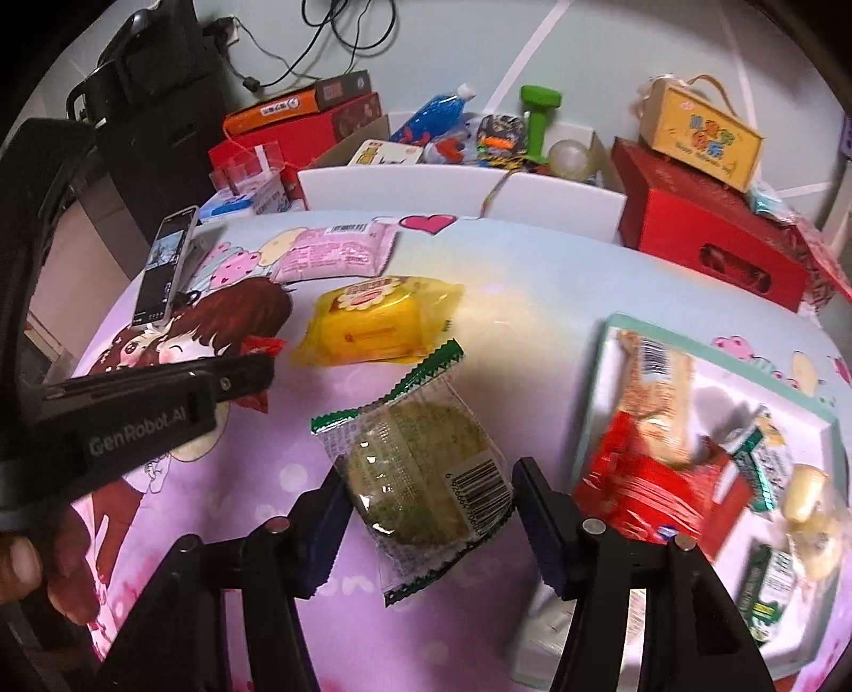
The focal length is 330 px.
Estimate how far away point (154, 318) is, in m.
0.268
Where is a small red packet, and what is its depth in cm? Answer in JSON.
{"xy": [253, 344], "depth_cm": 15.8}
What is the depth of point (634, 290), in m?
0.248
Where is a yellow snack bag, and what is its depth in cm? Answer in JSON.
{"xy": [386, 318], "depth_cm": 19.0}
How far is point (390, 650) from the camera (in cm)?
12.7
